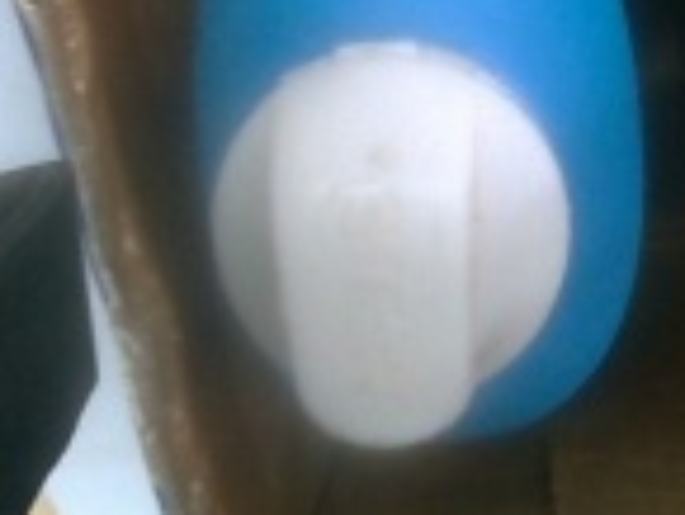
The straight-line distance between the spot at (35, 49) and the white cap at (413, 205) is 6cm.
From the viewpoint of this photo, the white cap at (413, 205) is 8cm away.
From the lens, the spot at (493, 323) is about 9cm away.
In this photo, of the spot at (630, 460) and the spot at (299, 163), the one closer to the camera is the spot at (299, 163).
When the spot at (366, 77) and the spot at (144, 418) are compared by camera distance, the farther is the spot at (144, 418).
